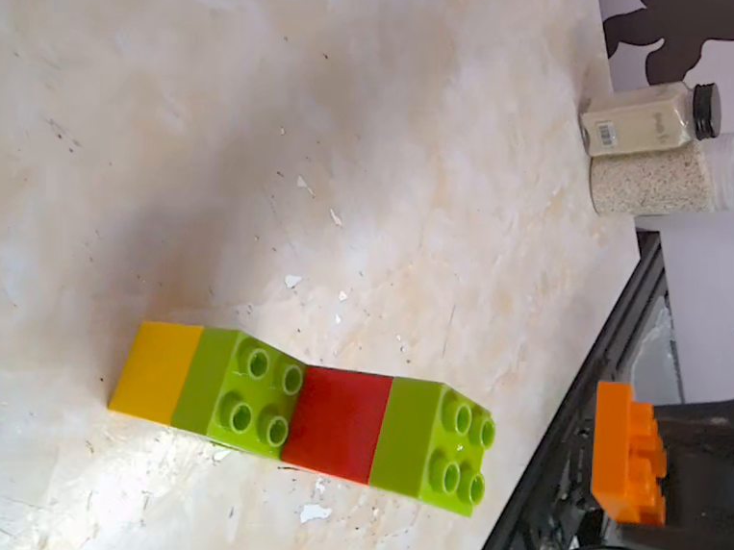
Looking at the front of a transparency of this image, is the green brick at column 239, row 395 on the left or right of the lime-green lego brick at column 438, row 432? Left
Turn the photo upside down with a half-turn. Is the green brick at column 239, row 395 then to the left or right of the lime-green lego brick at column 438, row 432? Right
